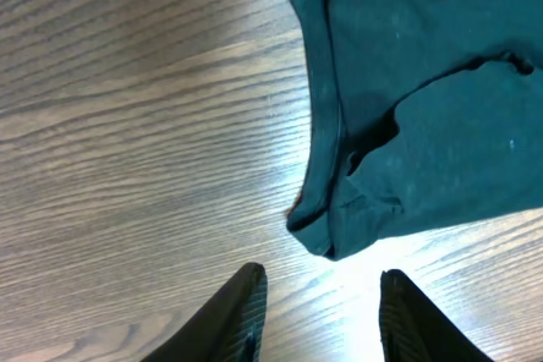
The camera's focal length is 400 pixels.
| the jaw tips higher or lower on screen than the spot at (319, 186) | lower |
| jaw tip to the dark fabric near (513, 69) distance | 15.8cm |
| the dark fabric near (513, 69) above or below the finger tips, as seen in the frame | above |
